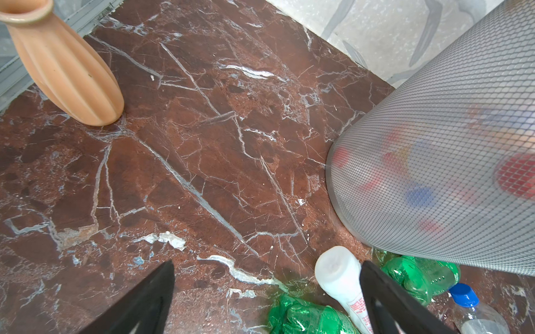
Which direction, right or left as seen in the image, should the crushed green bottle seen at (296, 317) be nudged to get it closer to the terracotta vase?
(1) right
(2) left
2
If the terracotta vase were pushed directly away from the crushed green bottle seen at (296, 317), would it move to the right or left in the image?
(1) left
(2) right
1
